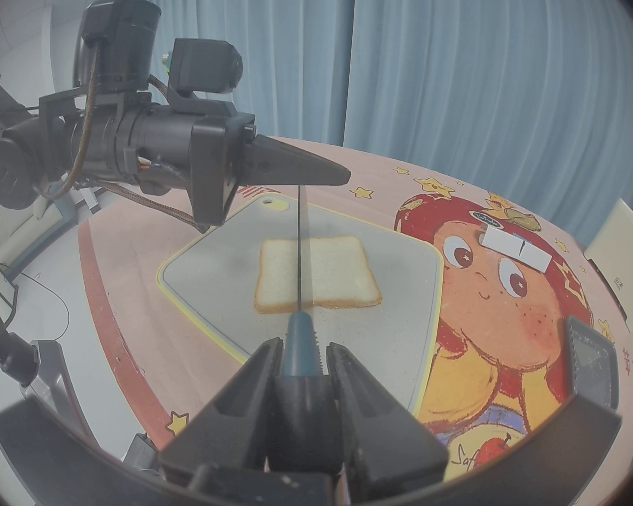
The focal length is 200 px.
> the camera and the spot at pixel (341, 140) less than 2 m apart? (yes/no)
Yes.
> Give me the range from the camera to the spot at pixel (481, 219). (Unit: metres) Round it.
0.27
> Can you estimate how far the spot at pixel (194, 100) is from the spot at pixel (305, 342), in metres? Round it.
0.13
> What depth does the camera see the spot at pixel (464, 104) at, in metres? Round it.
0.55
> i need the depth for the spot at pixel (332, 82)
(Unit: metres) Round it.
0.72
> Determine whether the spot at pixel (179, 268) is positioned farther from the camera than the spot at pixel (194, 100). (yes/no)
Yes.
